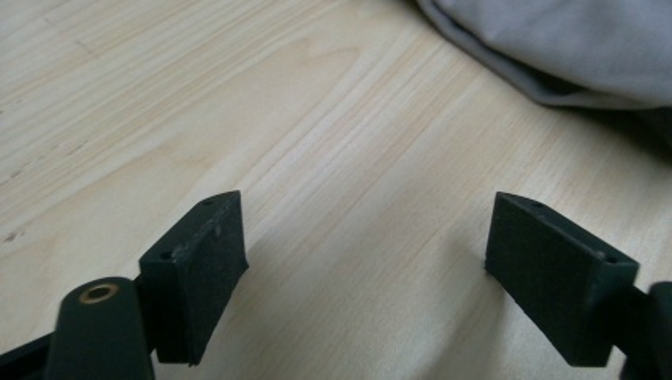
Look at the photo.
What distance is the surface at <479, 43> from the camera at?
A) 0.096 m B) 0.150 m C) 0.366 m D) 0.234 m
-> B
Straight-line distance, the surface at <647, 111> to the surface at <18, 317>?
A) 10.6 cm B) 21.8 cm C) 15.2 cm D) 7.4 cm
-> B
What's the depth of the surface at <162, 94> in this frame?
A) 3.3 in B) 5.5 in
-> B
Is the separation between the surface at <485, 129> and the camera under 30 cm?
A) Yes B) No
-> A
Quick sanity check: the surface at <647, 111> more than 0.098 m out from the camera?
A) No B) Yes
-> B
